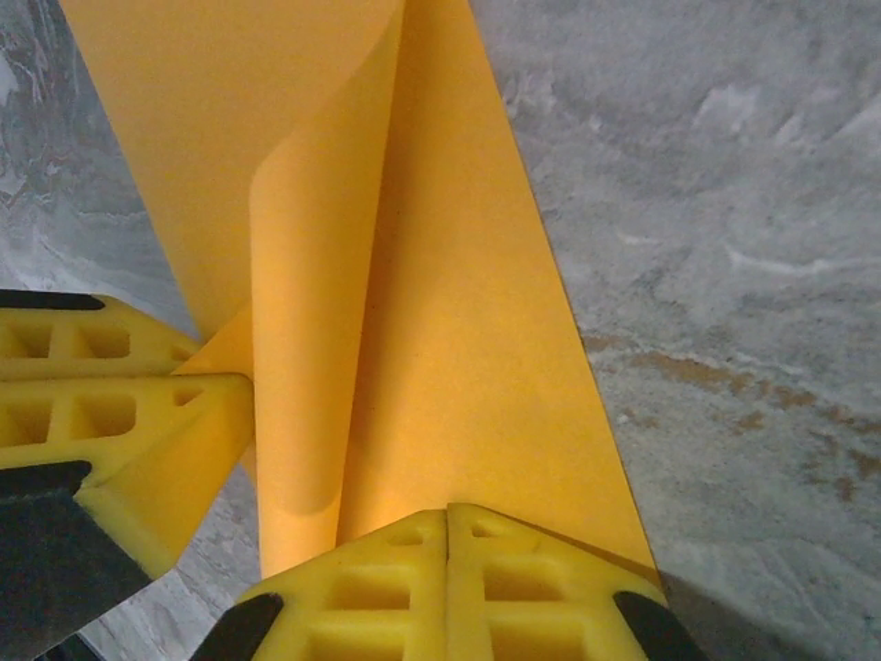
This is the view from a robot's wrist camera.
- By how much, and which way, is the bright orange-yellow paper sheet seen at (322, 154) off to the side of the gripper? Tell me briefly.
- About 16 millimeters to the left, I think.
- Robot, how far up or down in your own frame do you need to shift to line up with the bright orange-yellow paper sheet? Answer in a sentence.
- I'd say 63 millimeters up.
